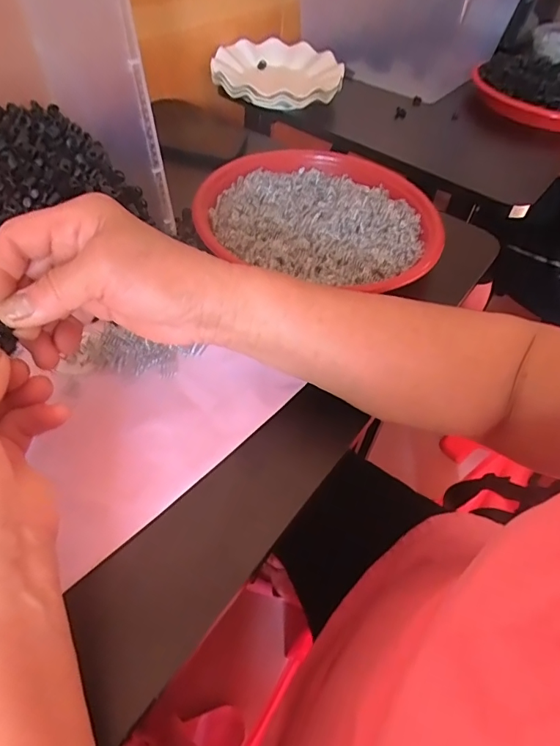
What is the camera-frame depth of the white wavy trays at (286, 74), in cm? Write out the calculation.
Edge pixels: (210, 65), (342, 83)
Real span parallel to the image plane ≈ 19.2 cm
Span in pixels = √((342 - 210)² + (83 - 65)²) = 133 px
Focal length ≈ 470 px
Depth = focal length · real span / span in pixels = 470 · 19.2 / 133 = 67.8 cm
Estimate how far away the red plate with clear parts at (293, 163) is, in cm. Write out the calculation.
Edge pixels: (198, 188), (445, 242)
Real span parallel to the image plane ≈ 25.2 cm
Span in pixels = √((445 - 198)² + (242 - 188)²) = 253 px
Depth = focal length · real span / span in pixels = 470 · 25.2 / 253 = 46.8 cm
